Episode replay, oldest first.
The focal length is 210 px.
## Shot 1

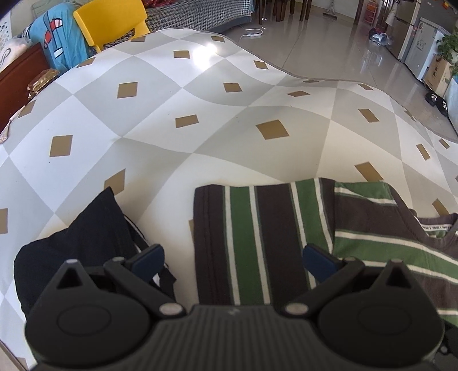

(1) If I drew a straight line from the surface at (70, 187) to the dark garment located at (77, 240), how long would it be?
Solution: ~14.4 centimetres.
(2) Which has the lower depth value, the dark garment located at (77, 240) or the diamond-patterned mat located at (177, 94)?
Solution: The dark garment.
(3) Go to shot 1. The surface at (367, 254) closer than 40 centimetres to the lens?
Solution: Yes.
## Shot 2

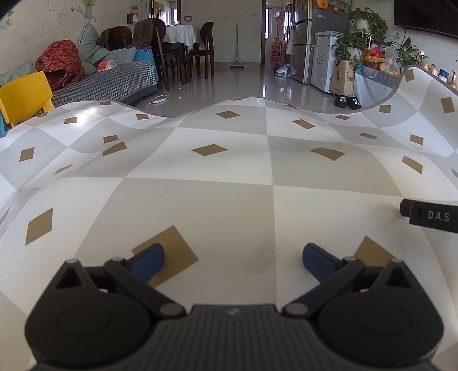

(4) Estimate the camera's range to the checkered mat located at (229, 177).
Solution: ~23.3 centimetres.
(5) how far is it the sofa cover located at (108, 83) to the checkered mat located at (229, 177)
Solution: ~136.7 centimetres.
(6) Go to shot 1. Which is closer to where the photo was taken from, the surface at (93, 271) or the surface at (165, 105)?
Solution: The surface at (93, 271).
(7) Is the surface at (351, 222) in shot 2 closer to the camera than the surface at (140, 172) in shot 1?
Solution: Yes.
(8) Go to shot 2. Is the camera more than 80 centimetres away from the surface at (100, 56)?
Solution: Yes.
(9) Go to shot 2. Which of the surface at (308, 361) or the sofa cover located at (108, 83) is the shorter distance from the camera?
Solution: The surface at (308, 361).
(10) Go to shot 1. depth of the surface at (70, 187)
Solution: ~28.6 centimetres.
